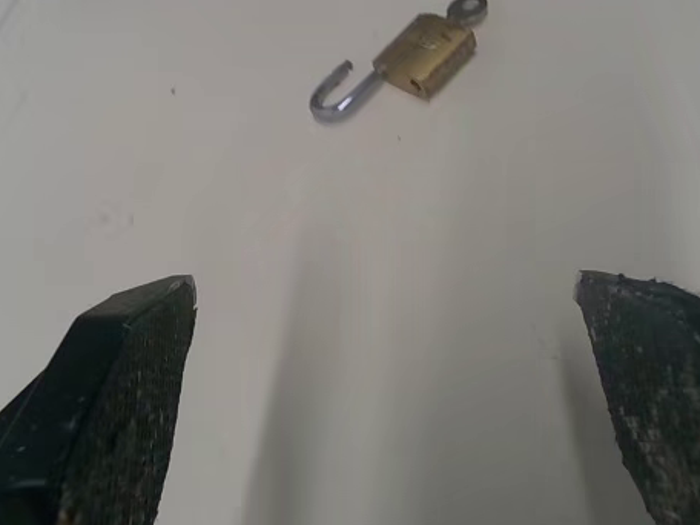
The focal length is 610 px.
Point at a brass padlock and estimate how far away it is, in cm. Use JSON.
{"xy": [436, 45], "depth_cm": 18.0}
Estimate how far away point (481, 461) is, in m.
0.13
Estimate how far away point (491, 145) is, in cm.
16.4
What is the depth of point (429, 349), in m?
0.14
